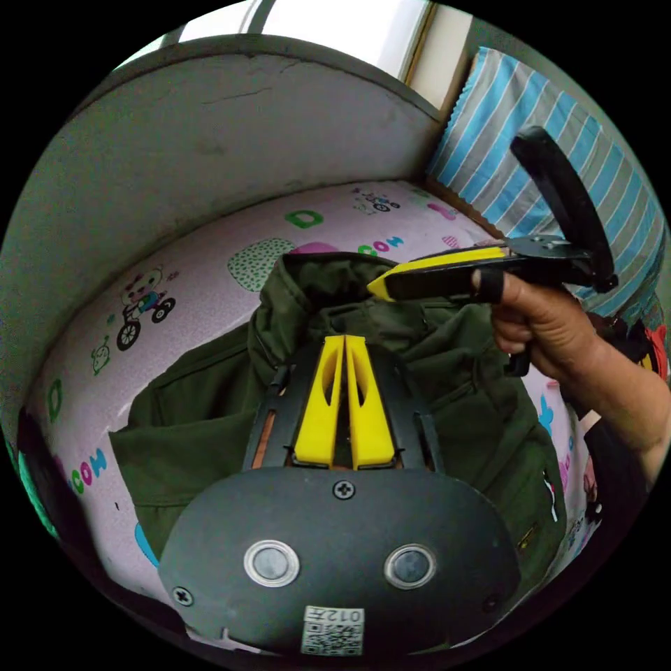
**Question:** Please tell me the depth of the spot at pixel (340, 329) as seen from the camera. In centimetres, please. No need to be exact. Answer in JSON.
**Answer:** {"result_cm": 24}

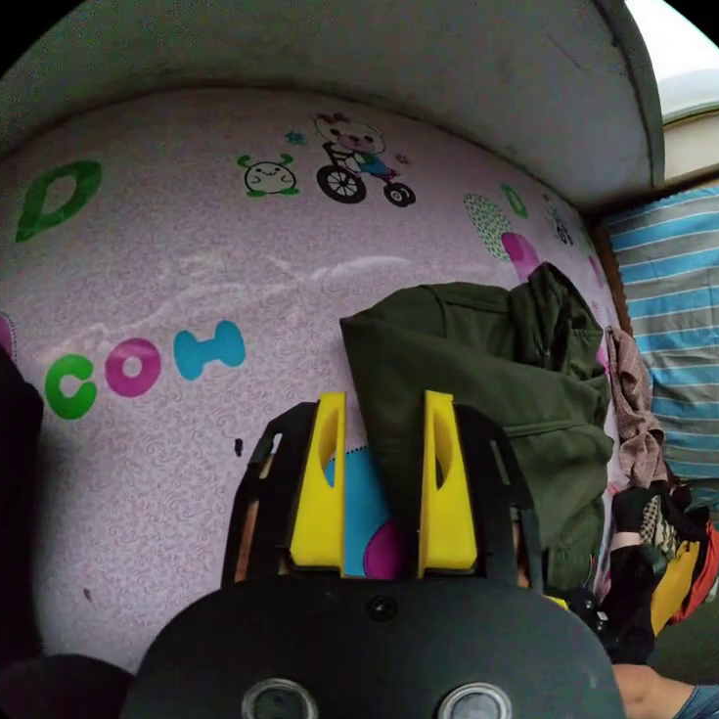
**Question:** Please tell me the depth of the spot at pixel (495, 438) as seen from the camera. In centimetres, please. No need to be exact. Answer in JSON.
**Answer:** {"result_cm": 9}

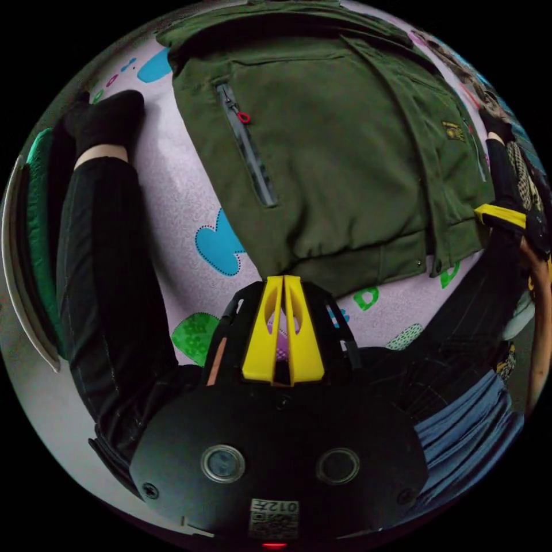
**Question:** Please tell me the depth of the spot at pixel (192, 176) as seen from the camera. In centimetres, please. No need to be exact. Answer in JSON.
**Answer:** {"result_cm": 14}

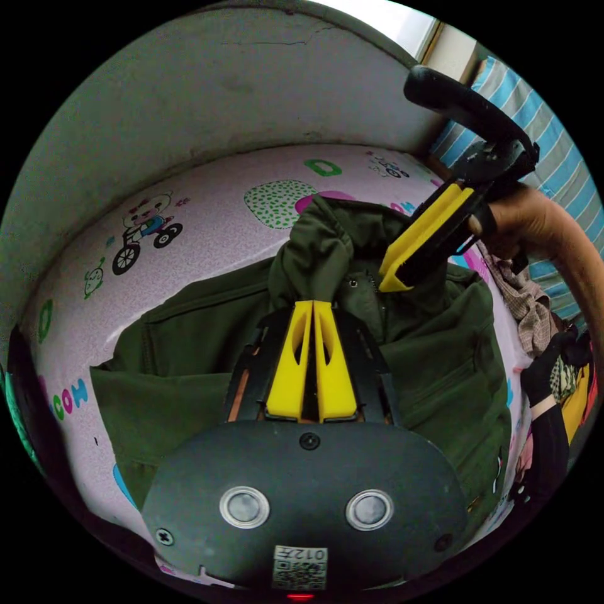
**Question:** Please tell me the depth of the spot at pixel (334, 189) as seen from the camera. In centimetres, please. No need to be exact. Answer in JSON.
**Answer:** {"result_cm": 32}

